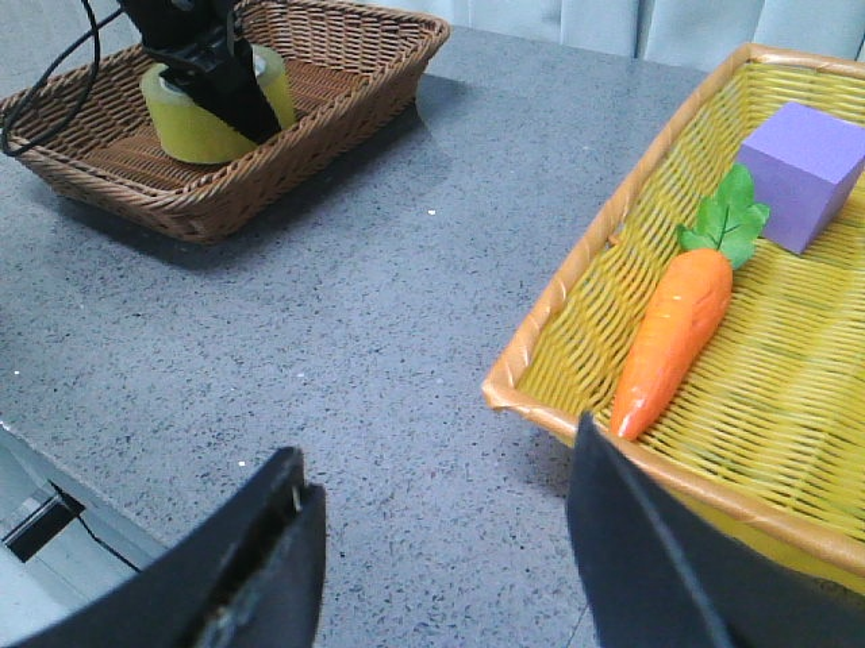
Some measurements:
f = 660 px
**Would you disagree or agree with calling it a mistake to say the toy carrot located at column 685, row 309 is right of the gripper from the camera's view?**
disagree

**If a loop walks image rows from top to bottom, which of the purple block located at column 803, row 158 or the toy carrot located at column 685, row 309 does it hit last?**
the toy carrot

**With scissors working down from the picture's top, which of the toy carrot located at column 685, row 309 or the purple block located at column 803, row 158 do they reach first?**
the purple block

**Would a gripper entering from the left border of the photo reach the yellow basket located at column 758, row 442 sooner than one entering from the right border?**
no

